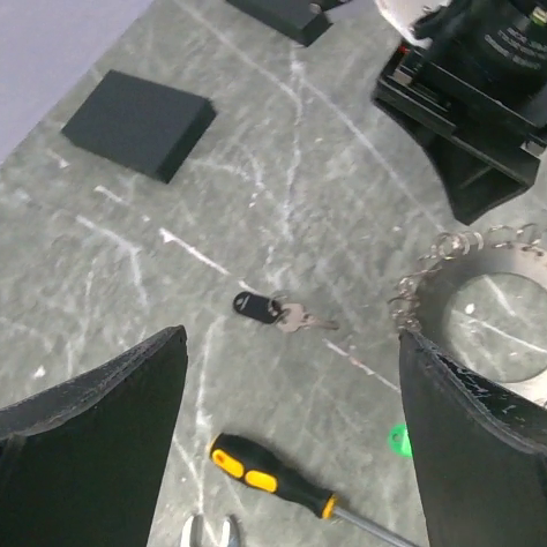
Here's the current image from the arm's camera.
the screwdriver shaft distance from fingertips	25.3 cm
the key at <297, 317> offset from the fingertips along pointing direction	16.2 cm
